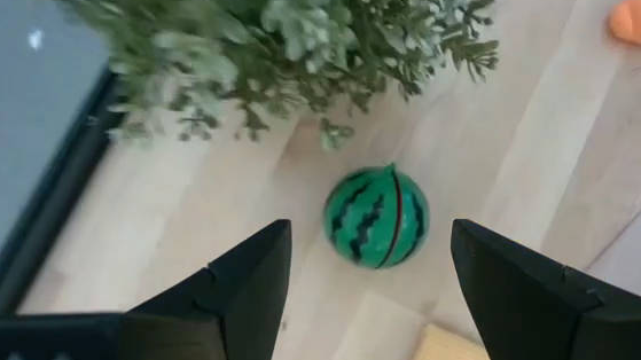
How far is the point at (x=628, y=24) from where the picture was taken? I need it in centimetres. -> Around 24 centimetres.
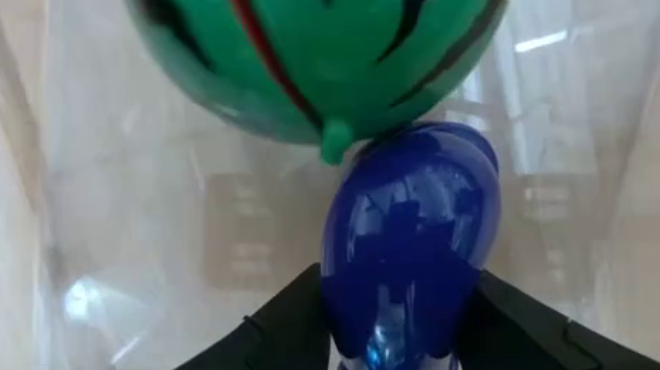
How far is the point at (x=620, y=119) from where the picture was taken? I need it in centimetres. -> Around 10 centimetres.
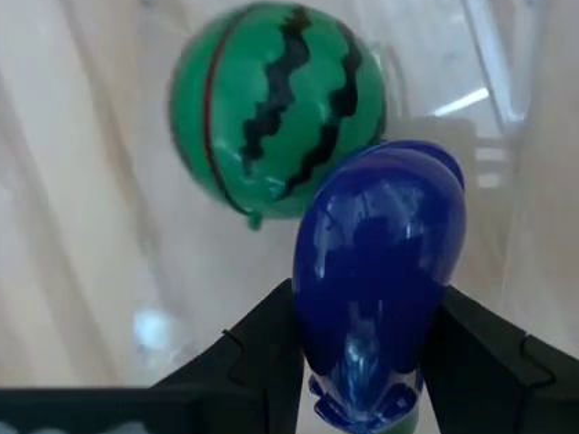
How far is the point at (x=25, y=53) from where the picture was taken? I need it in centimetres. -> Around 20 centimetres.
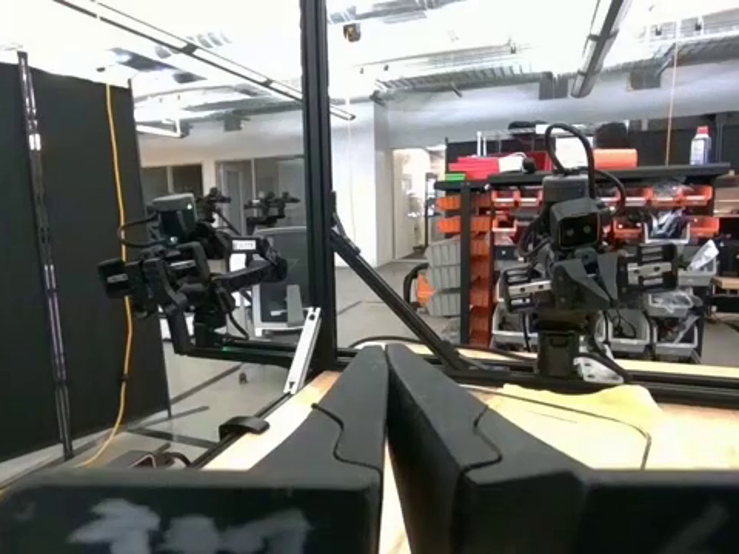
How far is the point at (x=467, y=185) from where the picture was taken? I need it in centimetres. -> Around 252 centimetres.
